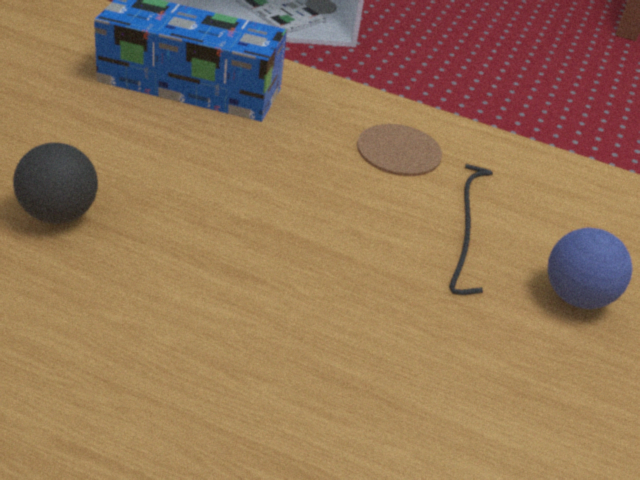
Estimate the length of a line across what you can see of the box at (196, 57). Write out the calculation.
Real size ≈ 19.0 cm
Opposite edges: (95, 34), (281, 77)
Size in the image = √((281 - 95)² + (77 - 34)²) = 191 px
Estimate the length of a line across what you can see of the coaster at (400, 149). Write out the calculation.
Real size ≈ 8.5 cm
Opposite edges: (358, 139), (440, 160)
Size in the image = √((440 - 358)² + (160 - 139)²) = 85 px
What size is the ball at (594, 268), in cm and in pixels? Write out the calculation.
Real size ≈ 6.5 cm
Opposite edges: (547, 268), (631, 268)
Size in the image = 631 - 547 = 84 px
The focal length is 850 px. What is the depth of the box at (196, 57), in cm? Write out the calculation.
Distance = focal length · real size / size in the image = 850 · 19.0 / 191 = 84.6 cm
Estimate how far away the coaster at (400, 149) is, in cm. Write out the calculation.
Distance = focal length · real size / size in the image = 850 · 8.5 / 85 = 85.0 cm
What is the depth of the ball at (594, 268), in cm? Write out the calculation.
Distance = focal length · real size / size in the image = 850 · 6.5 / 84 = 65.8 cm
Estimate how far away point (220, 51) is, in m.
0.825
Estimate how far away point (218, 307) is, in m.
0.661
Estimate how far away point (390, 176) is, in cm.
82.2
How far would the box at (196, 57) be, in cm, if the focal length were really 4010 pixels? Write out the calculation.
Distance = focal length · real size / size in the image = 4010 · 19.0 / 191 = 398.9 cm
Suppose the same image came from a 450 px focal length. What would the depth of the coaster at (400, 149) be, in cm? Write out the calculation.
Distance = focal length · real size / size in the image = 450 · 8.5 / 85 = 45.0 cm
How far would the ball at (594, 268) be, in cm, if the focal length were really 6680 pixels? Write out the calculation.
Distance = focal length · real size / size in the image = 6680 · 6.5 / 84 = 516.9 cm
